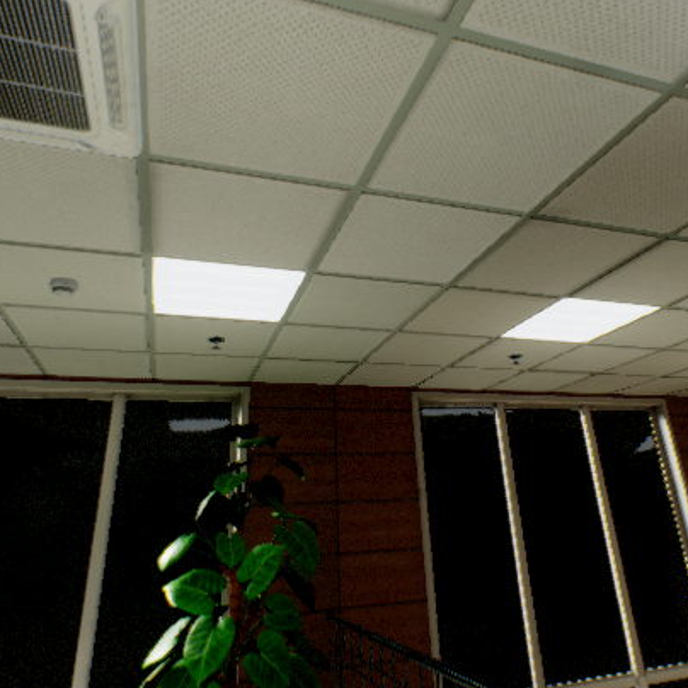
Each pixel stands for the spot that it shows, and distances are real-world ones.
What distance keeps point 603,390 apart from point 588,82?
6.32 metres

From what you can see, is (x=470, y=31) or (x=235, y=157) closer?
(x=470, y=31)

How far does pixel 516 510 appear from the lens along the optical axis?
6.91m

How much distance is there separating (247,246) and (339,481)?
148 inches

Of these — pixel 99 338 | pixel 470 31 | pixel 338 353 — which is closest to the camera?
pixel 470 31

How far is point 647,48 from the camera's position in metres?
1.81

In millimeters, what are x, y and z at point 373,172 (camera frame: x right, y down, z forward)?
(146, -825, 2515)

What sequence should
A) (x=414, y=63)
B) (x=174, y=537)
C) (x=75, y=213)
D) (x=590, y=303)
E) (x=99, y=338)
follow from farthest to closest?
(x=174, y=537), (x=99, y=338), (x=590, y=303), (x=75, y=213), (x=414, y=63)

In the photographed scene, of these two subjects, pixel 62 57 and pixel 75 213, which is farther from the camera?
pixel 75 213

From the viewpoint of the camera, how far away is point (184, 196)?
2.68m

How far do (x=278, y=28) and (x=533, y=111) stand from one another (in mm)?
1089

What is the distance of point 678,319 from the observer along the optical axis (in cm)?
470

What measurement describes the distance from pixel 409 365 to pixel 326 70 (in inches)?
165

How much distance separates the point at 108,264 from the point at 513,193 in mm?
2433

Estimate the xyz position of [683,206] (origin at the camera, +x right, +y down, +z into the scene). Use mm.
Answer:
(1895, -769, 2873)

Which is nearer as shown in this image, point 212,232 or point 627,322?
point 212,232

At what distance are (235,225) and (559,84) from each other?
177cm

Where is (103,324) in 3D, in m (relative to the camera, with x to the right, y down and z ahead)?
(-1.87, -0.18, 4.37)

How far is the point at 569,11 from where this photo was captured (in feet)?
5.45

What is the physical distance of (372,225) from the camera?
3.00 metres

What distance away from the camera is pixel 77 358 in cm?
521

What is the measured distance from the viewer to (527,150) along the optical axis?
7.78ft

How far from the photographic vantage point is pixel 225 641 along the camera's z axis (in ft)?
13.7
